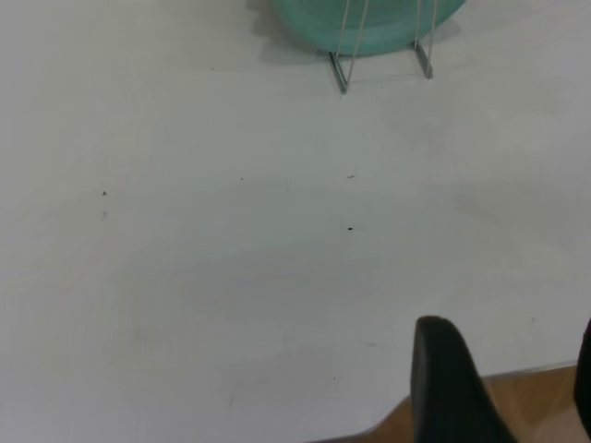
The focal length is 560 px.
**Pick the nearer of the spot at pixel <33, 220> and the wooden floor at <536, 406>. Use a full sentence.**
In the comparison between the spot at pixel <33, 220> and the wooden floor at <536, 406>, the closer to the camera is the wooden floor at <536, 406>.

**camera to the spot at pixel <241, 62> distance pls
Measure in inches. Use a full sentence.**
Along the camera's viewing axis, the spot at pixel <241, 62> is 21.8 inches out.

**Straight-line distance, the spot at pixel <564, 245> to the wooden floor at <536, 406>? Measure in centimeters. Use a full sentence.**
As the crow flies, the spot at pixel <564, 245> to the wooden floor at <536, 406> is 13.4 centimeters.

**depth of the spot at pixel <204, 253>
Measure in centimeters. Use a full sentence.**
Looking through the camera, the spot at pixel <204, 253> is about 46.5 centimeters away.

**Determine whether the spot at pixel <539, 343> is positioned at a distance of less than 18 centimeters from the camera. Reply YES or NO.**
NO

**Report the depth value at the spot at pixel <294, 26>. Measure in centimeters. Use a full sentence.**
The camera sees the spot at pixel <294, 26> at a depth of 50.2 centimeters.

